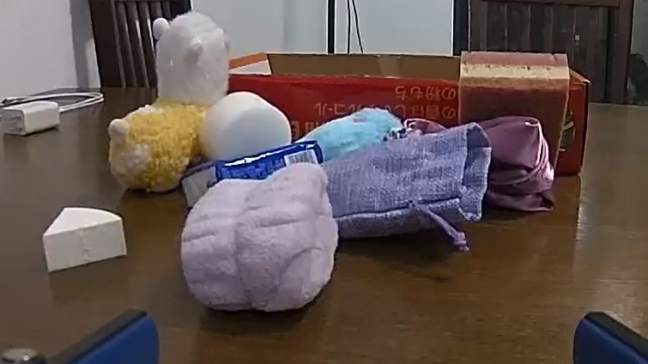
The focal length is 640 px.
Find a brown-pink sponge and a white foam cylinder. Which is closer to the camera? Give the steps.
Brown-pink sponge: at (513, 80), depth ≈ 39.1 cm
White foam cylinder: at (245, 126), depth ≈ 43.4 cm
Depths: 39.1 < 43.4
Closer: brown-pink sponge
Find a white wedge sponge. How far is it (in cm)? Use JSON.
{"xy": [84, 236], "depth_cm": 30.3}
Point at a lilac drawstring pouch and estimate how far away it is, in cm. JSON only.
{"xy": [411, 184], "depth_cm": 32.9}
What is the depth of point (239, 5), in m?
1.86
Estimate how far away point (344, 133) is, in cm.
43.3
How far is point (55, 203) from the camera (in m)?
0.40
